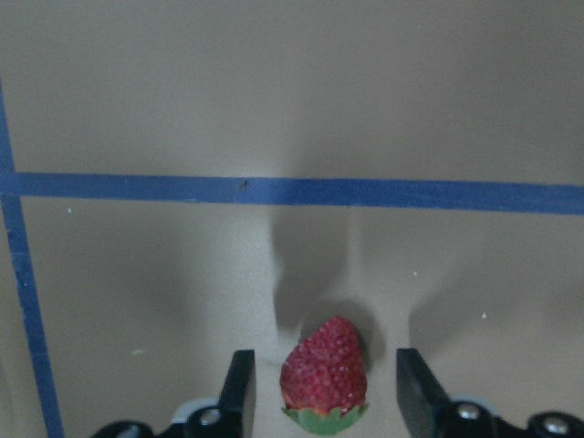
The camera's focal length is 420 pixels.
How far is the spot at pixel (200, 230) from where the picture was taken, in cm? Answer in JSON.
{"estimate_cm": 16.3}
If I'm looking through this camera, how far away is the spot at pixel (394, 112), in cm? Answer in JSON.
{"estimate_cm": 13.9}
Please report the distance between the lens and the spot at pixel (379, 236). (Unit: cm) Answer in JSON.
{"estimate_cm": 15.1}
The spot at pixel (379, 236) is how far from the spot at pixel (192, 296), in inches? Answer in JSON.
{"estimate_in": 3.1}
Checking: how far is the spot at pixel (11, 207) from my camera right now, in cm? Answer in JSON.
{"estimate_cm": 17.4}
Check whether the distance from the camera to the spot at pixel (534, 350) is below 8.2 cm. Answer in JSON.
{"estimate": false}
